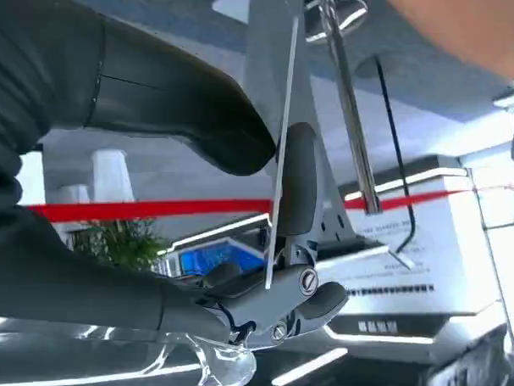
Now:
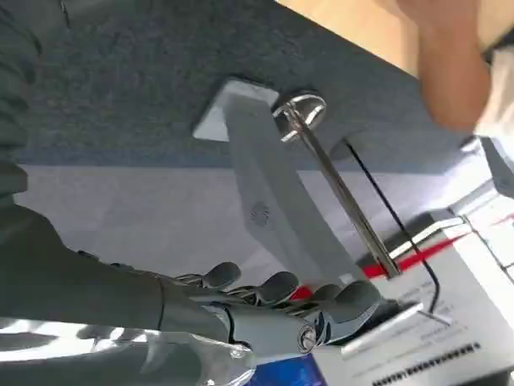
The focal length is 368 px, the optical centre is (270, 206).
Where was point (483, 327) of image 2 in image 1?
[443, 274]
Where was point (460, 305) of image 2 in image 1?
[430, 249]
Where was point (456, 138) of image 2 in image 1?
[494, 90]
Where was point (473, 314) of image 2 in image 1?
[439, 260]
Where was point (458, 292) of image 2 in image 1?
[433, 237]
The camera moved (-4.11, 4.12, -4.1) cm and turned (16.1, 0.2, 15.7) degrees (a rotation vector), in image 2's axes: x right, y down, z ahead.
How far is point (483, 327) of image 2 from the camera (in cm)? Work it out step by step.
In image 1: (443, 274)
Lens distortion: small
Corrected for the turn = (443, 274) rotated by (-16.1, -0.2, -15.7) degrees = (482, 333)
Disparity in y = 333 - 327 = 6 px, too small to triangulate
Estimated depth ≈ 489.8 cm
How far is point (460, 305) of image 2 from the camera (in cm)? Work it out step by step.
In image 1: (430, 249)
Lens distortion: small
Corrected for the turn = (430, 249) rotated by (-16.1, -0.2, -15.7) degrees = (458, 310)
Disparity in y = 310 - 305 = 5 px, too small to triangulate
Estimated depth ≈ 508.8 cm
